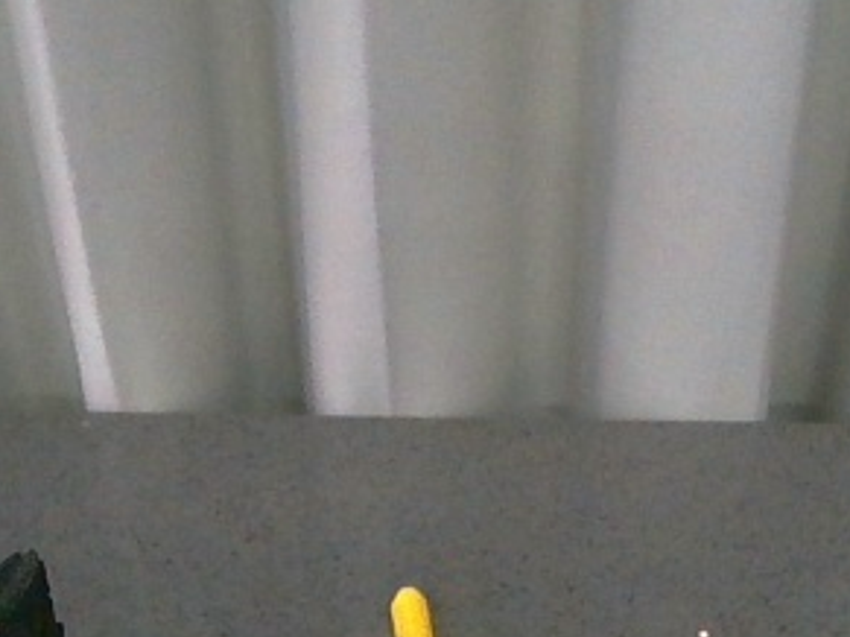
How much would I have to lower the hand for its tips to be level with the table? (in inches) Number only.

11

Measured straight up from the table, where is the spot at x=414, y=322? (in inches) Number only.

2

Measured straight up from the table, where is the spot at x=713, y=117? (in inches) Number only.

7

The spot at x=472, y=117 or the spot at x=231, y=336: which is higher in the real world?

spot at x=472, y=117

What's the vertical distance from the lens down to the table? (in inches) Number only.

14

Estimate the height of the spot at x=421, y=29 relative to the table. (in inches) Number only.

9

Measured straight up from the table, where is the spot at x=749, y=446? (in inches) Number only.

0

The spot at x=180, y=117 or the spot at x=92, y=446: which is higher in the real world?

spot at x=180, y=117

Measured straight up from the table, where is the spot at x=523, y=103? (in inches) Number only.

7

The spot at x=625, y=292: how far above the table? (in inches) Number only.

3

